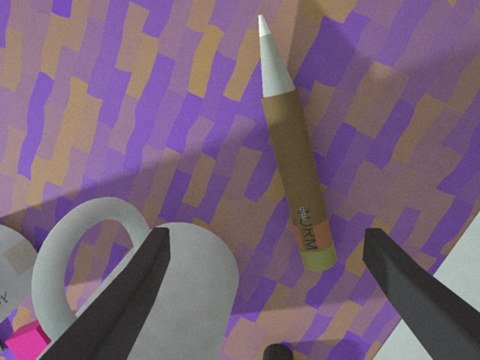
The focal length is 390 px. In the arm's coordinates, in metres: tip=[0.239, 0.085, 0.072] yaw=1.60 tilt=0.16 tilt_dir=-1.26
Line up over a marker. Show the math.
Marker: at (295, 157)
Spot straight below the gripper: (278, 185)
Gap right in the image ≈ 0.008 m
Gap up in the image ≈ 0.021 m
Image right, in the arm's axes = (cos(yaw), sin(yaw)) = (cos(1.60), sin(1.60)) = (-0.029, 1.000)
Image up, in the arm's axes = (-sin(yaw), cos(yaw)) = (-1.000, -0.029)
Move = gap right · image right + gap up · image up = 0.008 · (-0.029, 1.000) + 0.021 · (-1.000, -0.029) = (-0.021, 0.007) m
Target = tip + move = (0.239, 0.085) + (-0.021, 0.007) = (0.218, 0.092) m
Length of the move = √((-0.021)² + 0.007²) = 0.022 m
Lined up before the move (within 0.02 m)? 0.022 ≥ 0.02, so no
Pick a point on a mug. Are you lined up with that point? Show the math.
Mug: at (180, 299)
Spot straight below the gripper: (278, 185)
Gap right in the image ≈ -0.036 m
Gap up in the image ≈ -0.030 m
Image right, in the arm's axes = (cos(yaw), sin(yaw)) = (cos(1.60), sin(1.60)) = (-0.029, 1.000)
Image up, in the arm's axes = (-sin(yaw), cos(yaw)) = (-1.000, -0.029)
Move = gap right · image right + gap up · image up = -0.036 · (-0.029, 1.000) + (-0.030) · (-1.000, -0.029) = (0.031, -0.035) m
Target = tip + move = (0.239, 0.085) + (0.031, -0.035) = (0.270, 0.050) m
Length of the move = √(0.031² + (-0.035)²) = 0.047 m
Lined up (within 0.02 m)? 0.047 ≥ 0.02, so no
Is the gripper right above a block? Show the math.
Block: at (28, 341)
Spot straight below the gripper: (278, 185)
Gap right in the image ≈ -0.154 m
Gap up in the image ≈ -0.109 m
Image right, in the arm's axes = (cos(yaw), sin(yaw)) = (cos(1.60), sin(1.60)) = (-0.029, 1.000)
Image up, in the arm's axes = (-sin(yaw), cos(yaw)) = (-1.000, -0.029)
Move = gap right · image right + gap up · image up = -0.154 · (-0.029, 1.000) + (-0.109) · (-1.000, -0.029) = (0.113, -0.151) m
Target = tip + move = (0.239, 0.085) + (0.113, -0.151) = (0.352, -0.066) m
Length of the move = √(0.113² + (-0.151)²) = 0.189 m
Lined up (within 0.02 m)? 0.189 ≥ 0.02, so no
